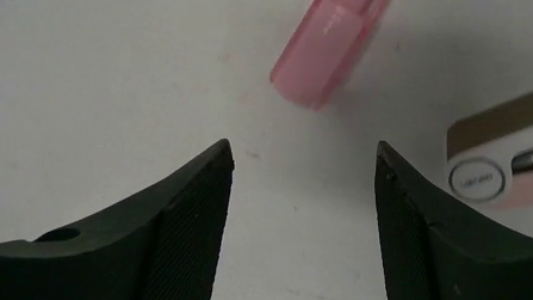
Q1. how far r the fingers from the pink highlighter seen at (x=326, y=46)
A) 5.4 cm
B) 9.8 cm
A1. A)

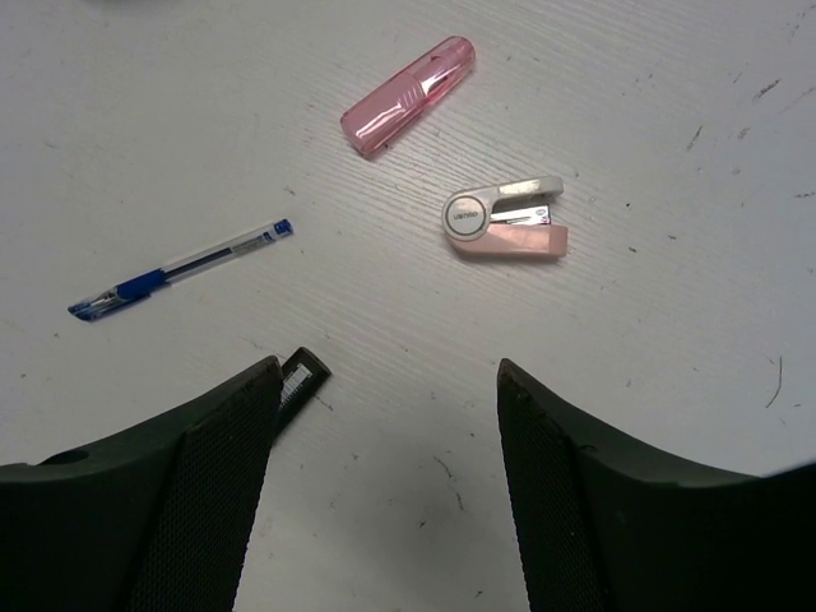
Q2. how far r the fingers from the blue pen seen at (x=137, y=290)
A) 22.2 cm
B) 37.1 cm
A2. A)

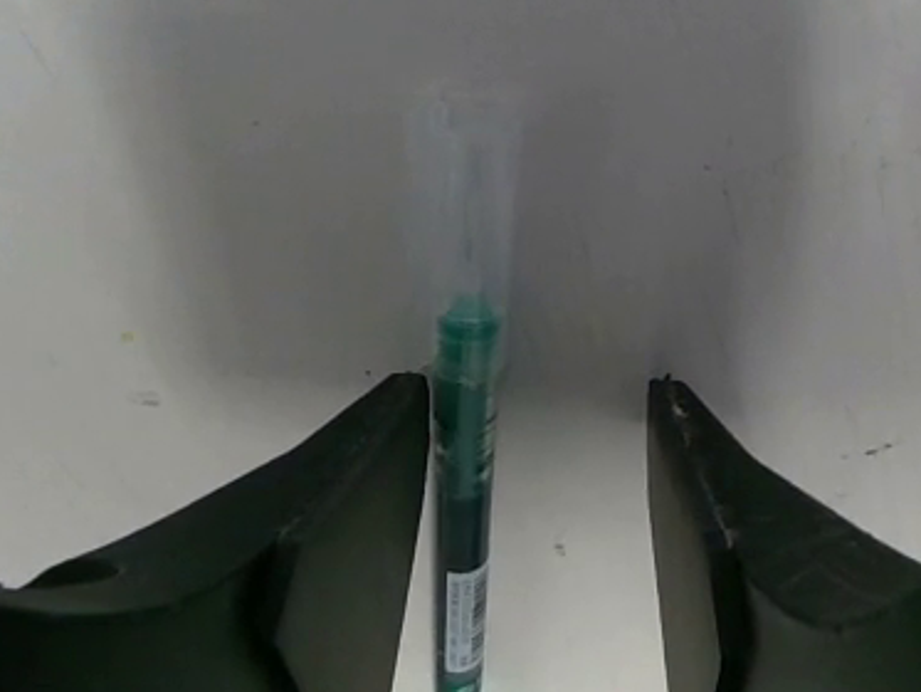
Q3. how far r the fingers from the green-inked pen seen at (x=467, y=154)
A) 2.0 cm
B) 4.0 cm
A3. B)

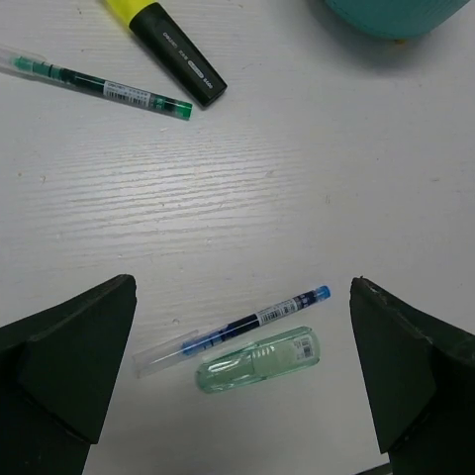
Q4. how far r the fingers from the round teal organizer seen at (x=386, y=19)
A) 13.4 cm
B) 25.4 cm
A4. B)

